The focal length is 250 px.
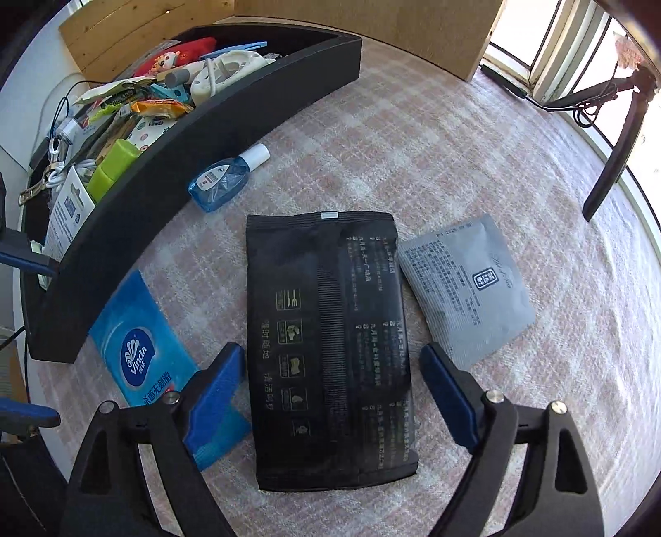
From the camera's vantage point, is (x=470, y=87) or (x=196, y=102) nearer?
(x=196, y=102)

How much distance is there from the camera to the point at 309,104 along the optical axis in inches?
6.19

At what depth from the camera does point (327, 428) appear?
9.7 centimetres

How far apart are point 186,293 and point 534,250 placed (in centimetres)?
23.1

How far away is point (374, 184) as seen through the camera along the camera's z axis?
0.487 ft

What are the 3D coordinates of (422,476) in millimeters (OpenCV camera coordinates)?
(50, 109, 99)

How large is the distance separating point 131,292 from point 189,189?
73mm

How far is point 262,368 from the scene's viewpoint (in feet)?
0.346

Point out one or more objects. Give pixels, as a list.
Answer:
- power strip (503,83)

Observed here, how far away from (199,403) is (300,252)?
83 millimetres

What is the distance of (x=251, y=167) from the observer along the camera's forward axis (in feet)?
0.453

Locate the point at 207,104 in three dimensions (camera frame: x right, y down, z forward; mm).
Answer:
(-69, -95, 106)

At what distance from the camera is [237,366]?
0.103 meters

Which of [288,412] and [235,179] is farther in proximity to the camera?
[235,179]

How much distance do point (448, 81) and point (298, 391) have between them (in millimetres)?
321

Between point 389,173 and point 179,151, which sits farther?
point 389,173

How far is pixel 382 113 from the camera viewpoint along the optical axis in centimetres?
17.1

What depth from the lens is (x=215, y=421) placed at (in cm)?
7.6
